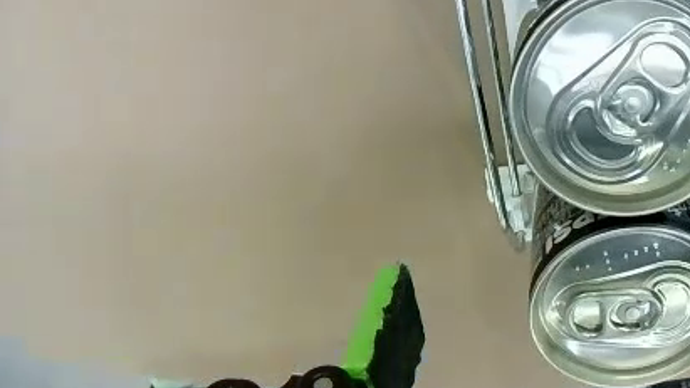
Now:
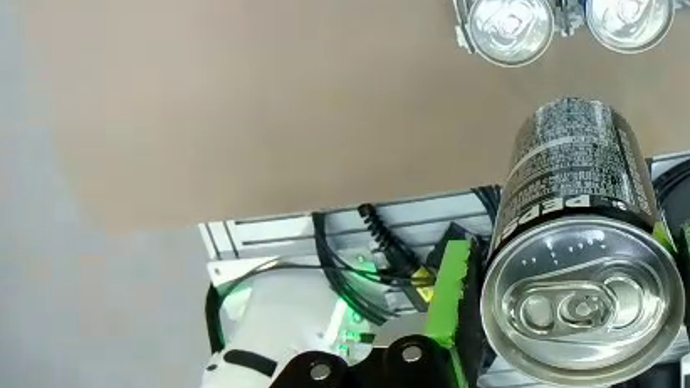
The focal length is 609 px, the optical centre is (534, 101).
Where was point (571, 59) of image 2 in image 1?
hidden
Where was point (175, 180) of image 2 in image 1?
[72, 319]
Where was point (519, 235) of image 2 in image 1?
moved
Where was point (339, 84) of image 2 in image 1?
[286, 242]
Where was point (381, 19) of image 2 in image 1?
[354, 148]
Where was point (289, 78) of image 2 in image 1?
[207, 220]
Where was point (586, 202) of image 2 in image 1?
moved
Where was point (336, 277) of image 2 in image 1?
out of view
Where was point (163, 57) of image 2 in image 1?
[32, 159]
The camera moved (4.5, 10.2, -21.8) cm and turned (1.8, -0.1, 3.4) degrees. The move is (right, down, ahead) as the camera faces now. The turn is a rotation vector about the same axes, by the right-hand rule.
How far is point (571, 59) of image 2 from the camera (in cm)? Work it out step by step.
In image 1: hidden, so can't triangulate
Depth: about 49.7 cm
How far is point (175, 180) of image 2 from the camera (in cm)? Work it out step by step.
In image 1: (72, 319)
Lens distortion: too large to triangulate
Depth: about 52.9 cm
